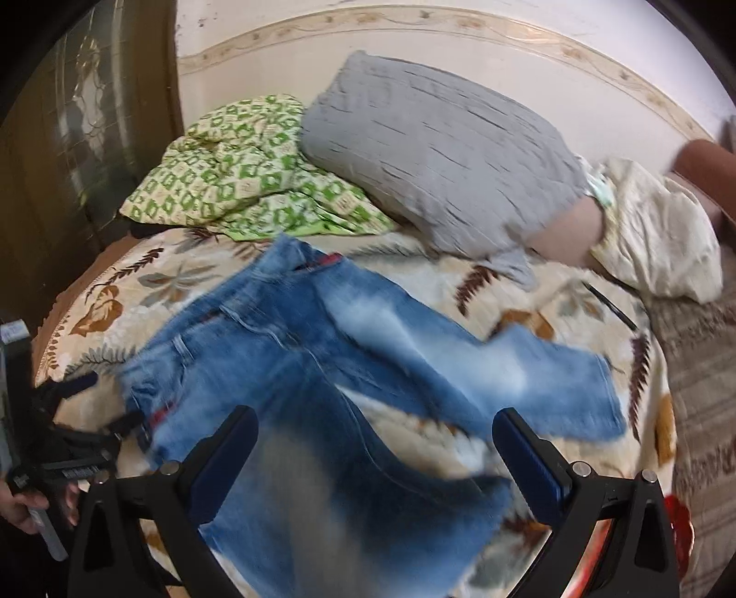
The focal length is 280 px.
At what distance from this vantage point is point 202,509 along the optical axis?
0.059 m

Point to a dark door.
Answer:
(83, 161)

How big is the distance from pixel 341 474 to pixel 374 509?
0.149ft

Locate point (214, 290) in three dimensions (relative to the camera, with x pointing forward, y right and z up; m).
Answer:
(0.385, -0.244, 0.053)

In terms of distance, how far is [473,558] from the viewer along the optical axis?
0.391 feet

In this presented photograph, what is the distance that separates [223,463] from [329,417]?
177 millimetres

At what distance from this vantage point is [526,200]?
0.408 m

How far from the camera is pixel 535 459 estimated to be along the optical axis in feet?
0.238

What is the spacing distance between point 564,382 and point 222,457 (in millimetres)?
371

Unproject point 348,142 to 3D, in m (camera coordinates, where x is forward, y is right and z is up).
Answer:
(0.464, -0.047, 0.351)

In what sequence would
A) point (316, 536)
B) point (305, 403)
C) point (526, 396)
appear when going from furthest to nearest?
point (526, 396)
point (305, 403)
point (316, 536)

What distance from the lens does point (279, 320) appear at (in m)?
0.351

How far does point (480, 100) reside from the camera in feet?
1.286

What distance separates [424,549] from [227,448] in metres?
0.124

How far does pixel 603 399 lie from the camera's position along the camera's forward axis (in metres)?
0.260

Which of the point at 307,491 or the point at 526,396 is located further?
the point at 526,396

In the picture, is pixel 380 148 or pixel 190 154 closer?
pixel 380 148

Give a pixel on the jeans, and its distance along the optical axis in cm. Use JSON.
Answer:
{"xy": [350, 368], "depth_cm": 30.2}

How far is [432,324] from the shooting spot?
0.354m
